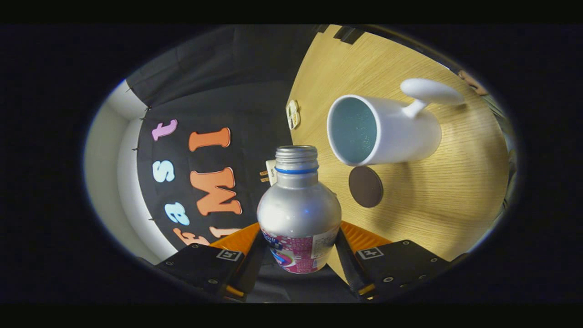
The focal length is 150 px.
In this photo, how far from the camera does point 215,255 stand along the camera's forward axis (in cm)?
6.6

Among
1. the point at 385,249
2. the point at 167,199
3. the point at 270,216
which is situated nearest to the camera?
the point at 385,249

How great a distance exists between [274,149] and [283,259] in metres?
0.591

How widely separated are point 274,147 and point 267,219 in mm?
589

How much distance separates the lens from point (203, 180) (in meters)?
0.612

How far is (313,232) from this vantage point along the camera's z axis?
9.0 cm

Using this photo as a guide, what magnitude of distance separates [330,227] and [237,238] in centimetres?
7.1

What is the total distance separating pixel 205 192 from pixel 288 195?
2.222 feet

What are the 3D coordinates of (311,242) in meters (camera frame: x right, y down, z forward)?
(0.012, 0.058, 0.093)

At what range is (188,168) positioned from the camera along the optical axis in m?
0.593

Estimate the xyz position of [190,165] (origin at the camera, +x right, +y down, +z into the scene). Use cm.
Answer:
(-49.2, -2.7, 59.3)

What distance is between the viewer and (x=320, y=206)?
0.094 m

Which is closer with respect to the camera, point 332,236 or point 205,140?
point 332,236

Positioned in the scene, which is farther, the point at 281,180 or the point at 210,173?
the point at 210,173

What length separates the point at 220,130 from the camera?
0.609 metres

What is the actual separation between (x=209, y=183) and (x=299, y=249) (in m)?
0.658

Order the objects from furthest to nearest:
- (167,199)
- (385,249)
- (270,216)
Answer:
(167,199), (270,216), (385,249)

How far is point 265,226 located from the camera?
9.7cm

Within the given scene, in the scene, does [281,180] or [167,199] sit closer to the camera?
[281,180]

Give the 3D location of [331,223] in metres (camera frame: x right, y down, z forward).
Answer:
(0.026, 0.042, 0.095)

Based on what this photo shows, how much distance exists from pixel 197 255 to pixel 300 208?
0.250 feet

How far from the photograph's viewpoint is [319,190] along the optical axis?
0.331 feet

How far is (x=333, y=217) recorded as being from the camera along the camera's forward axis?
0.096 metres
